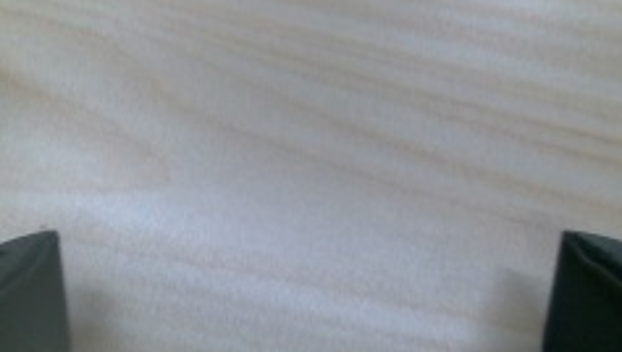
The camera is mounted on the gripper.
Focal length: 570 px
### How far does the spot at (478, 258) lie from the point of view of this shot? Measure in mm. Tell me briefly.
The z-distance from the camera to the spot at (478, 258) is 110 millimetres.

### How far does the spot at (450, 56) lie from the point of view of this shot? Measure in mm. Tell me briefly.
The z-distance from the camera to the spot at (450, 56) is 129 millimetres.

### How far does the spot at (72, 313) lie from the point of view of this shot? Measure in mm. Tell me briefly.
The z-distance from the camera to the spot at (72, 313) is 99 millimetres.

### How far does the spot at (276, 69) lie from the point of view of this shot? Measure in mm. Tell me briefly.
The z-distance from the camera to the spot at (276, 69) is 124 millimetres.

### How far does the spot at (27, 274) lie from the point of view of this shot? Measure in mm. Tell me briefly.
The z-distance from the camera to the spot at (27, 274) is 73 millimetres.

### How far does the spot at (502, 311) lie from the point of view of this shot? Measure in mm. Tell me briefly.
The z-distance from the camera to the spot at (502, 311) is 106 millimetres.

